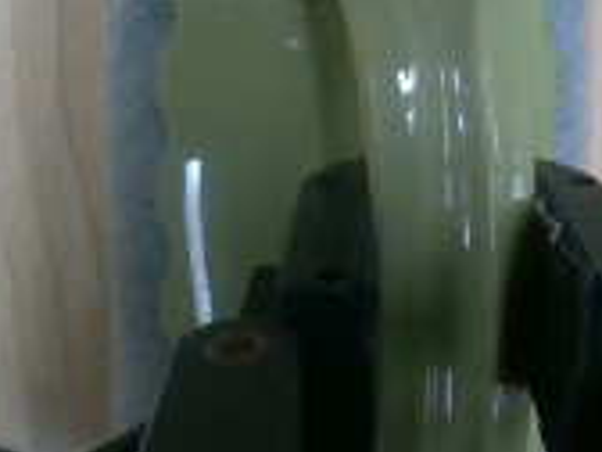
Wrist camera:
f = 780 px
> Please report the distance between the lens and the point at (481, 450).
around 9.0 centimeters
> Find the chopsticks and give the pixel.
not visible
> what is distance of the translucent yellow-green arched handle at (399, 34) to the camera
around 8.8 centimeters
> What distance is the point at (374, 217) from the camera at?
around 8.9 centimeters
